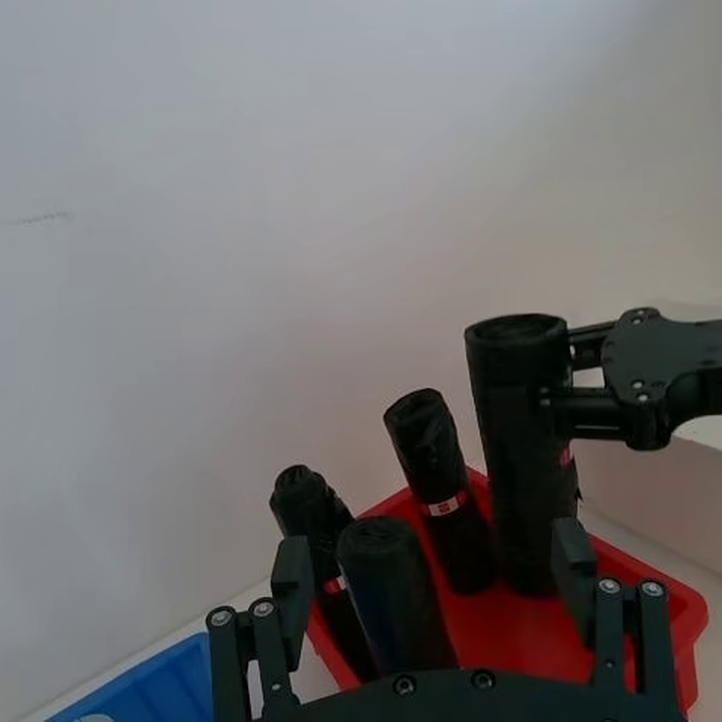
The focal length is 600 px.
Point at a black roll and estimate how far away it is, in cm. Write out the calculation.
Pixel: (420, 421)
Opposite edges: (418, 502), (468, 483)
Apparent size = sqrt((468 - 418)**2 + (502 - 483)**2) = 53 px
Physical size ~ 3.8 cm
Distance from the camera = focal length * physical size / apparent size = 600 * 3.8 / 53 = 43.0 cm
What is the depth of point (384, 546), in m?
0.277
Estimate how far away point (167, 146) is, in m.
0.444
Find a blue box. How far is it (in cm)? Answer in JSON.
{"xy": [169, 688], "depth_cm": 38.3}
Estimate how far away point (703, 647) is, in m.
0.359
